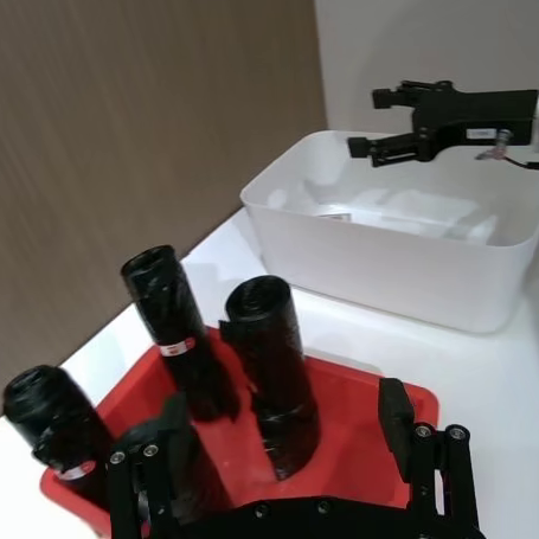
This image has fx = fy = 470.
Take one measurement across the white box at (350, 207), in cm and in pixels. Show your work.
Real size ≈ 30.0 cm
Edge pixels: (251, 181), (532, 255)
Apparent size = √((532 − 251)² + (255 − 181)²) = 291 px
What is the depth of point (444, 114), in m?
0.399
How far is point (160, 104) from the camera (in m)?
0.565
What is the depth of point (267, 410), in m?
0.346
